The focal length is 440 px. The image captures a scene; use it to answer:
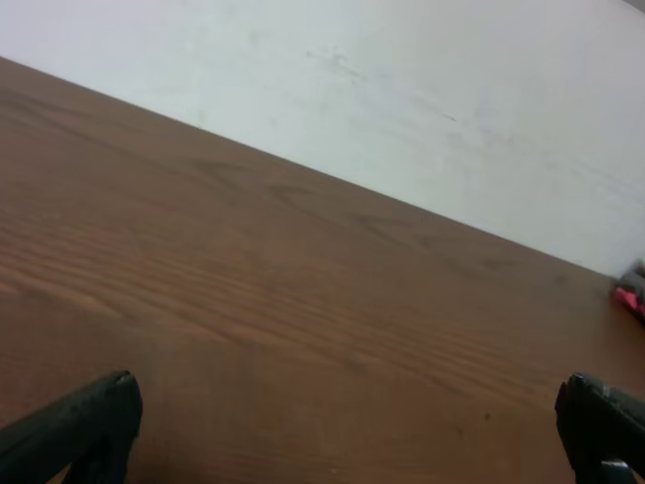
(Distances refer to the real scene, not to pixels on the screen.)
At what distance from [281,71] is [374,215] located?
0.215 m

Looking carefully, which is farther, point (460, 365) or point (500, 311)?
point (500, 311)

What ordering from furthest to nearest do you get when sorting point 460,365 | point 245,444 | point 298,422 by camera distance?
1. point 460,365
2. point 298,422
3. point 245,444

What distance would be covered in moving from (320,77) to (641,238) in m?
0.610

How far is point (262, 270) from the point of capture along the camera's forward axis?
0.395m

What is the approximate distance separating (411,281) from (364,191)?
0.197 m

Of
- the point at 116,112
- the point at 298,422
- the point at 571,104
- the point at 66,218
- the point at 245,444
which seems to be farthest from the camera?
the point at 571,104

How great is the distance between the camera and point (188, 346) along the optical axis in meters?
0.298

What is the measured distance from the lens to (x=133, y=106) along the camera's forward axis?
567 mm

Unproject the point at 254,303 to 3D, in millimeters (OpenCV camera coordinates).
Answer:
(-54, 49, 356)

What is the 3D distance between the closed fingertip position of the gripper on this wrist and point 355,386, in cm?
24.1

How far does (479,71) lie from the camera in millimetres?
553

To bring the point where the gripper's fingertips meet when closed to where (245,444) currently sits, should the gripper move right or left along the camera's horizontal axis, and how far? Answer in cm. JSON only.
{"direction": "left", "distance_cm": 5.0}

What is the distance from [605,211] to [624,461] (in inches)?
29.00

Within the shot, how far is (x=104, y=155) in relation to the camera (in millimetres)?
452

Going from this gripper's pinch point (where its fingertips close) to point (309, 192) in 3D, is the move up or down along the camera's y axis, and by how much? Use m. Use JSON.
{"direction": "up", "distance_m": 0.096}

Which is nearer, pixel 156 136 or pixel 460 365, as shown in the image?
pixel 460 365

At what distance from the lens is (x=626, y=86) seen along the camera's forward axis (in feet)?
1.867

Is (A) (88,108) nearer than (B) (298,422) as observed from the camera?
No

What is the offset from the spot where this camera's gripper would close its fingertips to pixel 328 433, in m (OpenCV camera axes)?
(-0.002, 0.090, 0.187)

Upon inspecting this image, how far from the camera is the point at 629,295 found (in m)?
0.651

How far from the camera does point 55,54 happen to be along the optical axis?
1.744 ft

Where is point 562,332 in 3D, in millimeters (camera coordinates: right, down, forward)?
(294, 111, 513)

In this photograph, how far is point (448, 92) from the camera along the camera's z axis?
0.566 m

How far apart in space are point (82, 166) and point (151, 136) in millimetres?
114

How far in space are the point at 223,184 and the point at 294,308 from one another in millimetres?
192

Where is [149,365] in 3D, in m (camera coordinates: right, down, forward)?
(-0.106, 0.076, 0.276)
